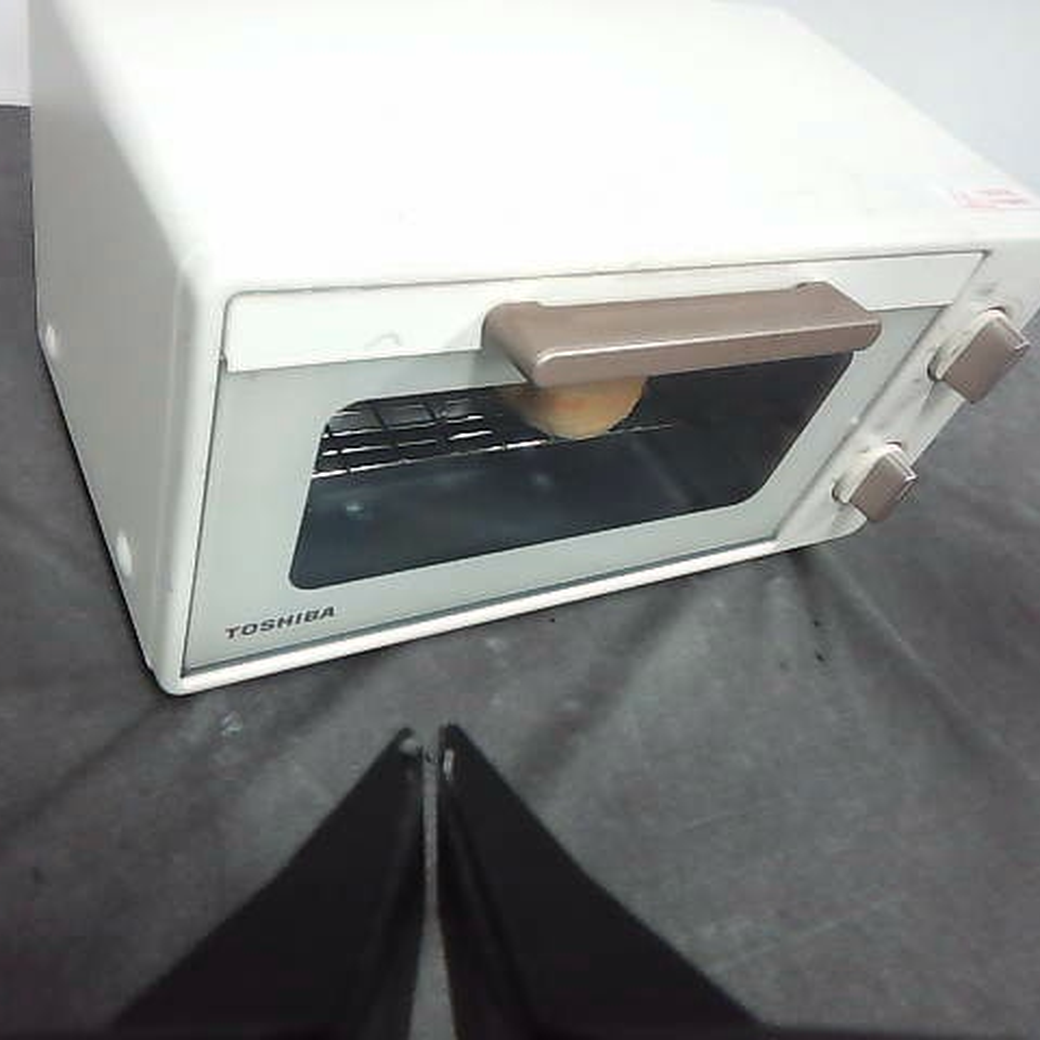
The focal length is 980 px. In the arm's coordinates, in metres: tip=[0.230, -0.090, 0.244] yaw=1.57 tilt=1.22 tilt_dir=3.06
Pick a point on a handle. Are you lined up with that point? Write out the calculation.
Handle: at (683, 334)
Going straight down, the gripper lands: below the picture
Gap right in the picture ≈ 0.079 m
Gap up in the picture ≈ 0.167 m
Picture right, in the arm's axes = (cos(yaw), sin(yaw)) = (cos(1.57), sin(1.57)) = (0.001, 1.000)
Picture up, in the arm's axes = (-sin(yaw), cos(yaw)) = (-1.000, 0.001)
Move = gap right · picture right + gap up · picture up = 0.079 · (0.001, 1.000) + 0.167 · (-1.000, 0.001) = (-0.167, 0.079) m
Target = tip + move = (0.230, -0.090) + (-0.167, 0.079) = (0.063, -0.011) m
Length of the move = √((-0.167)² + 0.079²) = 0.185 m
Lined up (within 0.02 m)? 0.185 ≥ 0.02, so no
